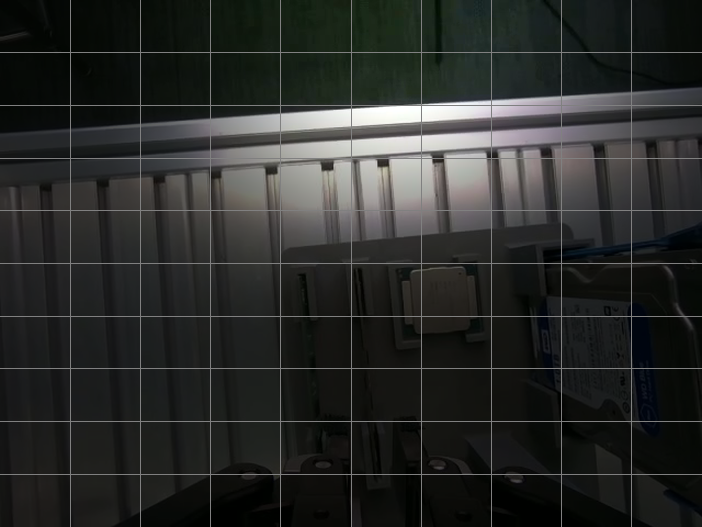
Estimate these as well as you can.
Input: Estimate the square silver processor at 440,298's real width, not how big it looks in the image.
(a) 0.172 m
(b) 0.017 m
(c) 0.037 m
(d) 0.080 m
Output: (c) 0.037 m
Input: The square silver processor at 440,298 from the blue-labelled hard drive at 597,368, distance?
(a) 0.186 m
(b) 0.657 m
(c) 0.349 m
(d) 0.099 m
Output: (d) 0.099 m
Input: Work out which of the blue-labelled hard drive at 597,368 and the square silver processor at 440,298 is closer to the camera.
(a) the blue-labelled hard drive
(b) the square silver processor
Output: (a) the blue-labelled hard drive
